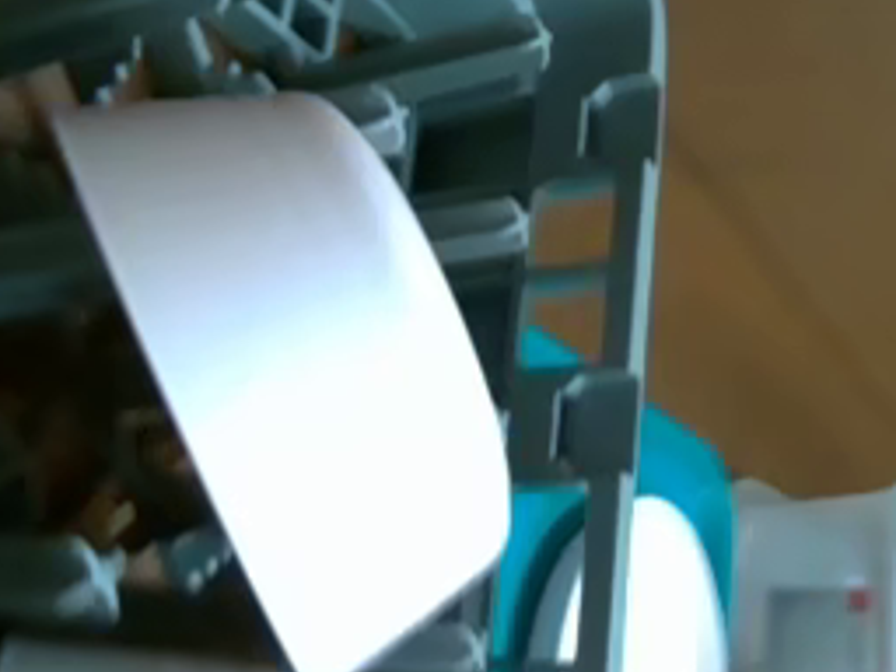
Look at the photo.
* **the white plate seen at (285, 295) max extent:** 0.097m
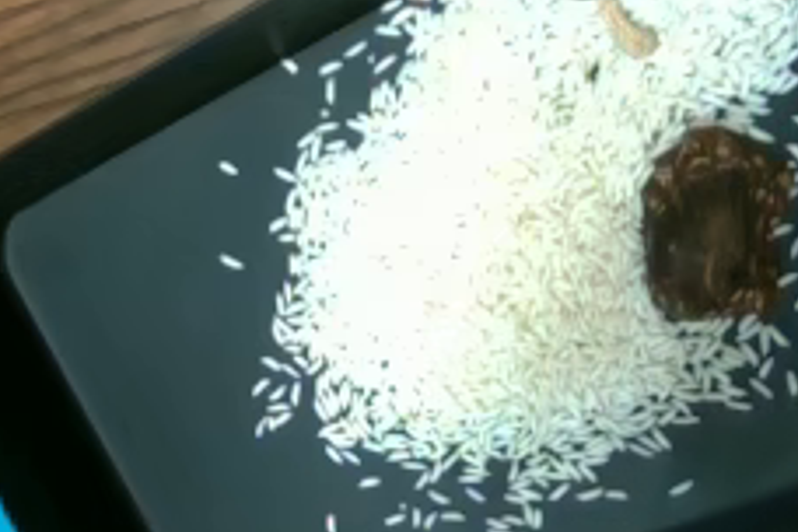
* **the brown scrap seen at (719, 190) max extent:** 0.043m
